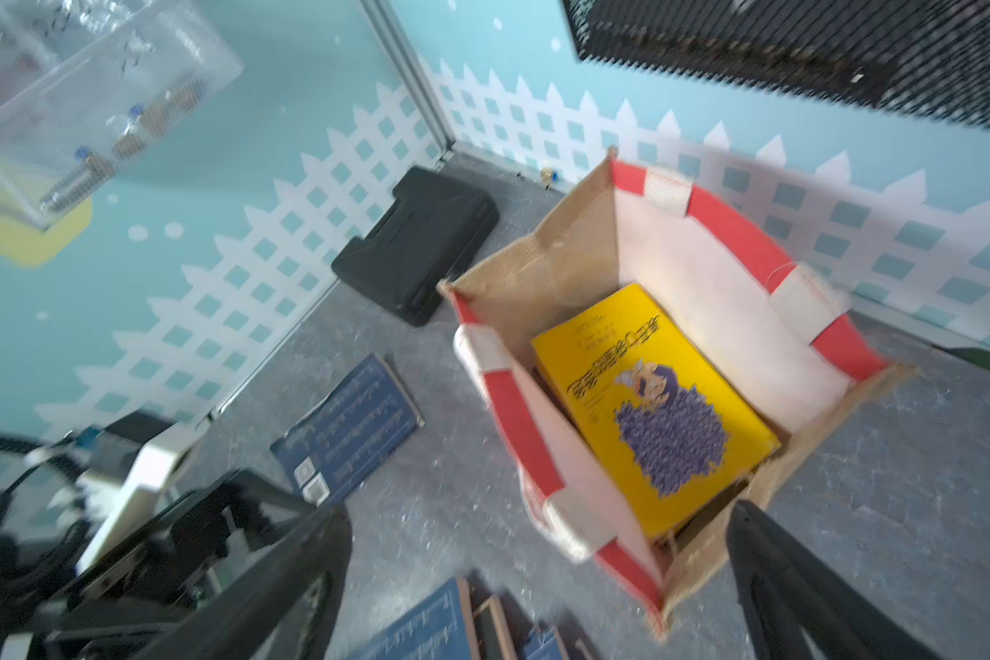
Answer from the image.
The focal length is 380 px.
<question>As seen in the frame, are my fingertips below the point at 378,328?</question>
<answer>Yes.</answer>
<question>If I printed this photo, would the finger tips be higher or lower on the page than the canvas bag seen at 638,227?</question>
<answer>The finger tips are lower in the photo.</answer>
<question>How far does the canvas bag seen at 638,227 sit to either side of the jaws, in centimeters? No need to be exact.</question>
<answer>9cm to the right, roughly.</answer>
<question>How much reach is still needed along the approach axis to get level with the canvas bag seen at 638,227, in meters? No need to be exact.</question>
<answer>0.30m in the pointing direction.</answer>
